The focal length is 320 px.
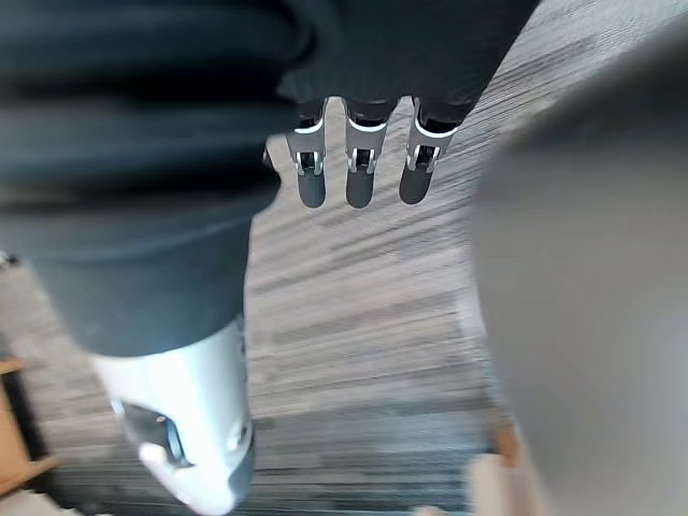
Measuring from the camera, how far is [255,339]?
75.3cm

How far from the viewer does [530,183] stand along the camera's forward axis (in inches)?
4.24

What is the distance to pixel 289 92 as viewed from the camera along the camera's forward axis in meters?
0.066

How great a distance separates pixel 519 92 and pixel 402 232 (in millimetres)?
275

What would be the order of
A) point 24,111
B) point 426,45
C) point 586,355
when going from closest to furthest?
1. point 24,111
2. point 426,45
3. point 586,355

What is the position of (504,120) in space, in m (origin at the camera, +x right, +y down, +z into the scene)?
(0.266, -0.235, 0.508)

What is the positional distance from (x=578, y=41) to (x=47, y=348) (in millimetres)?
1524

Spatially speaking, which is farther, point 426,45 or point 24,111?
point 426,45

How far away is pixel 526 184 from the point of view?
0.109 metres

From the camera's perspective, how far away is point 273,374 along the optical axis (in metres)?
0.742

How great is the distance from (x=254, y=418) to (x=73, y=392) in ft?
2.177

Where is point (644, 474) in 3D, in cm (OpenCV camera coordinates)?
(8.0, 5.3, 8.2)

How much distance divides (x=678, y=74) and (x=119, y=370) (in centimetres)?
15.6

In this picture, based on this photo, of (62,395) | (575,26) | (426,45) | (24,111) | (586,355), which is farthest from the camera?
(62,395)

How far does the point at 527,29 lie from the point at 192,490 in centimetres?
65.8

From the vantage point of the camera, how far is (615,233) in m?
0.091

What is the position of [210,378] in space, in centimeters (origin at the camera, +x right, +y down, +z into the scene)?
(-2.8, 2.5, 7.4)

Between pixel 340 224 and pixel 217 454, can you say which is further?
pixel 340 224

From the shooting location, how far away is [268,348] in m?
0.741

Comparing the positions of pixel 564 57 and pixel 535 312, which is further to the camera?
pixel 564 57

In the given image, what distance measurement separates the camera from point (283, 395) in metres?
0.739

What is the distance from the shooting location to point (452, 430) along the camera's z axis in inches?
23.26

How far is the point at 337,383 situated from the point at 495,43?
2.219ft
